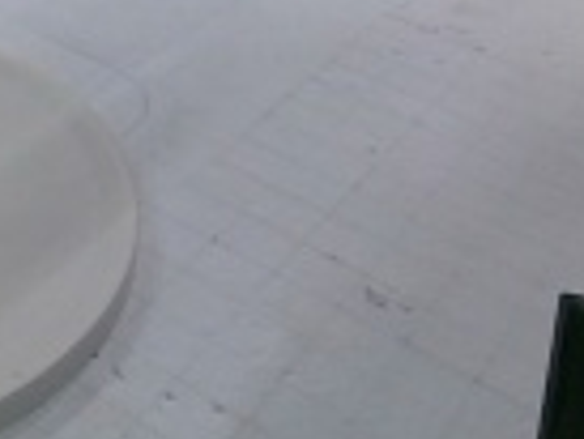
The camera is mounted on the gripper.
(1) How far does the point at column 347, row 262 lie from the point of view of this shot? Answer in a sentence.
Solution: Measured from the camera, the point at column 347, row 262 is 32.0 cm away.
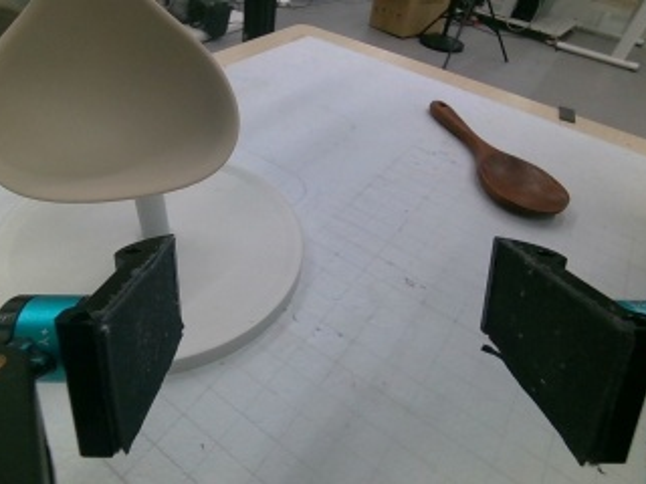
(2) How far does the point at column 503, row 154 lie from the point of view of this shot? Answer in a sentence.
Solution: Measured from the camera, the point at column 503, row 154 is 45.0 cm away.
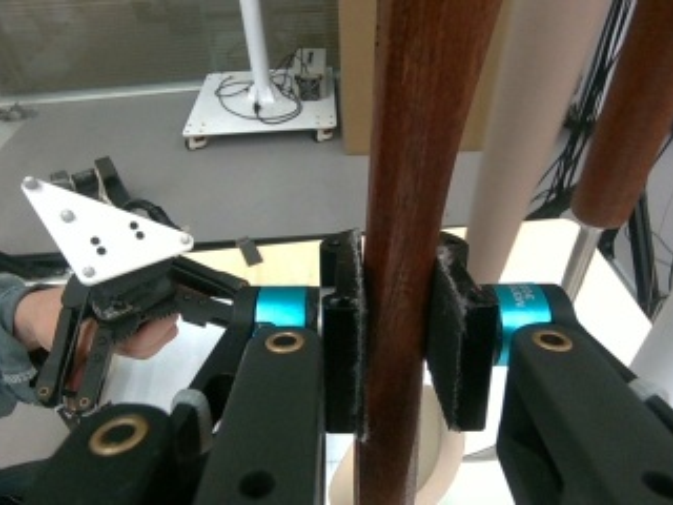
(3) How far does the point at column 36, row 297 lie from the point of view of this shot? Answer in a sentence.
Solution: Measured from the camera, the point at column 36, row 297 is 34.8 cm away.
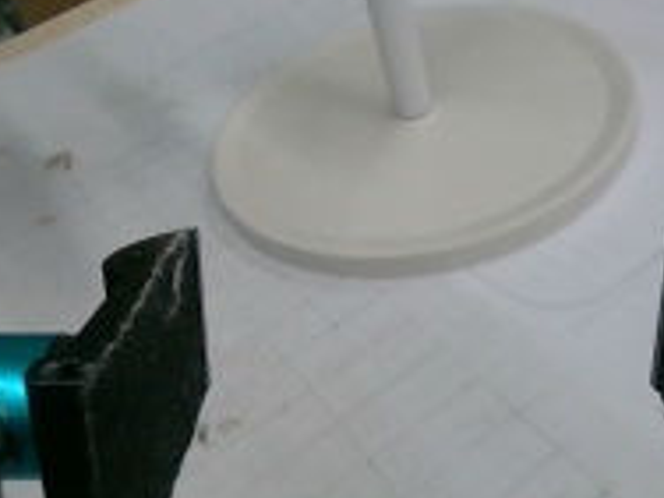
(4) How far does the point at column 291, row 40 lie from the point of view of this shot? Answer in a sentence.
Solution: Measured from the camera, the point at column 291, row 40 is 49.0 cm away.
